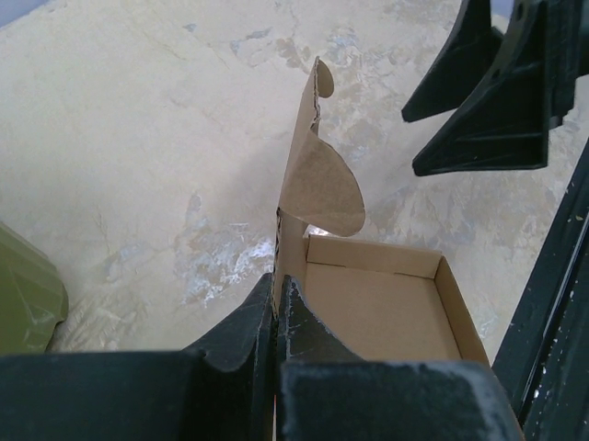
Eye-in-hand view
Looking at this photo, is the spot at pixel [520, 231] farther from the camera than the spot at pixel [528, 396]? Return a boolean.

true

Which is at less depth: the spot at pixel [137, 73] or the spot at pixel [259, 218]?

the spot at pixel [259, 218]

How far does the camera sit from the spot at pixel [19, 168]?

377 mm

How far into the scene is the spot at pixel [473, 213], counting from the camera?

400 mm

